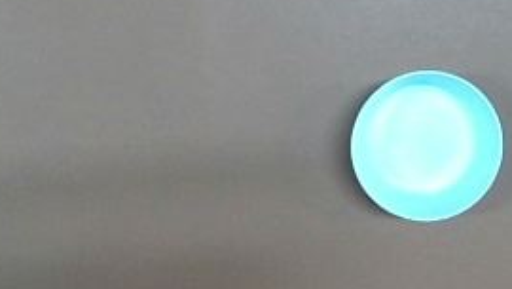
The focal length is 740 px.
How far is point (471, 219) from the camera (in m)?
0.63
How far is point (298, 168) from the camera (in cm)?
62.4
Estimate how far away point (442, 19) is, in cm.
60.3
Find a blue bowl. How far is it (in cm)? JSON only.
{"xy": [425, 134], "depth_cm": 61.7}
